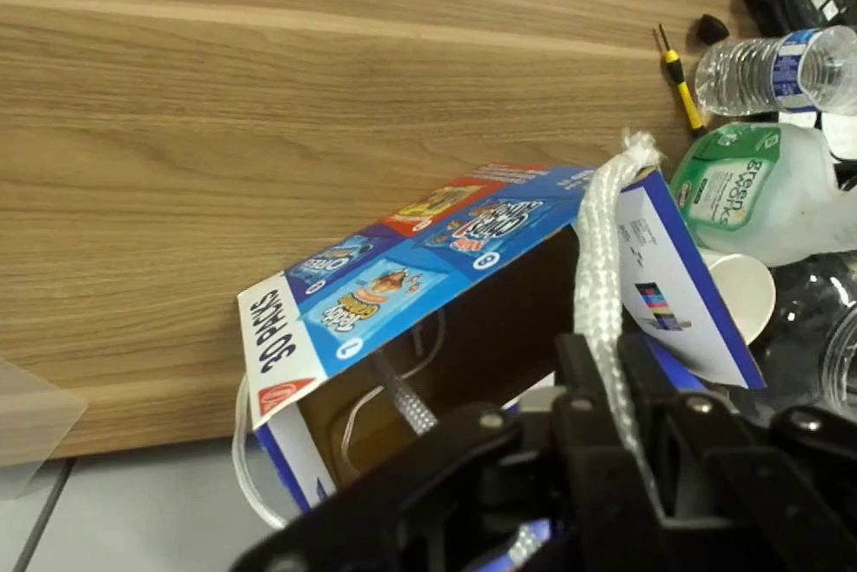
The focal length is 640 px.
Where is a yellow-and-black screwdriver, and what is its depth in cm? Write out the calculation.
Pixel: (672, 62)
Edge pixels: (657, 27), (702, 136)
Span in pixels = √((702 - 657)² + (136 - 27)²) = 118 px
Physical span ≈ 10.3 cm
Distance from the camera = focal length · physical span / span in pixels = 640 · 10.3 / 118 = 55.9 cm
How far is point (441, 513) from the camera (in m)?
0.104
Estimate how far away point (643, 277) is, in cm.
37.7
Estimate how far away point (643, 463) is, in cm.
14.0
